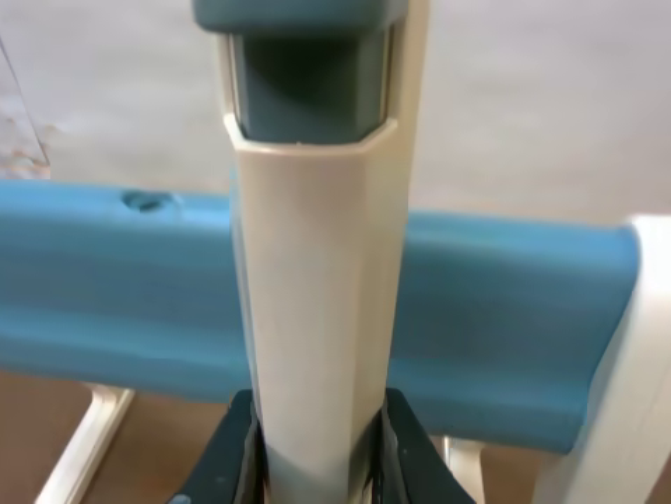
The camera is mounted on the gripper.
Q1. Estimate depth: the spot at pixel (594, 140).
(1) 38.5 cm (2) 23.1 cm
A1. 1

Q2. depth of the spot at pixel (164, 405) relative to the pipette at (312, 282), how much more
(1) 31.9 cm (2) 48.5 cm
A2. 1

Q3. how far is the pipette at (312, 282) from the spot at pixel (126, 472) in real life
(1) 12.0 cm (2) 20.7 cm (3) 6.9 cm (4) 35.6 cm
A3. 4

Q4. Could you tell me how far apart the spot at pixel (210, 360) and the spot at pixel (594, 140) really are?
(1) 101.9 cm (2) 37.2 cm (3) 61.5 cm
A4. 2

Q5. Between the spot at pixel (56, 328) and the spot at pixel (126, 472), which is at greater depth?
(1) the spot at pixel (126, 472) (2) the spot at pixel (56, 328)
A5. 1

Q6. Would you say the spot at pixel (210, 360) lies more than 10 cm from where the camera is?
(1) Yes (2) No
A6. 1

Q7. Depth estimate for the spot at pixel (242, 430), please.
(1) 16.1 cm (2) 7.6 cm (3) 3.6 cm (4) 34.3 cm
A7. 2

